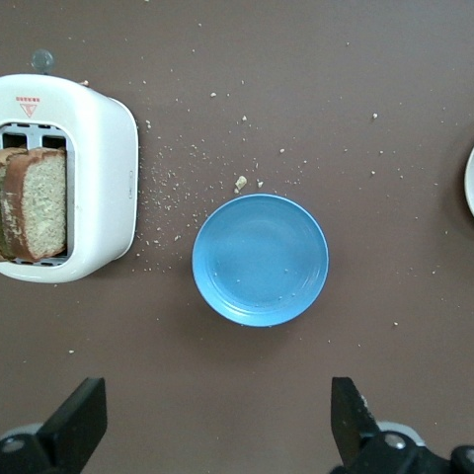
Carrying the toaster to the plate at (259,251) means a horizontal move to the right in the frame.
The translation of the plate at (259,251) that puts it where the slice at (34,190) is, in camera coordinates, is 21.6 cm left, 6.2 cm up and 22.3 cm back.
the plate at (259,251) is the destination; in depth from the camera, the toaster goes farther
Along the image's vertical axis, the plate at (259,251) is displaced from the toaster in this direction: down.
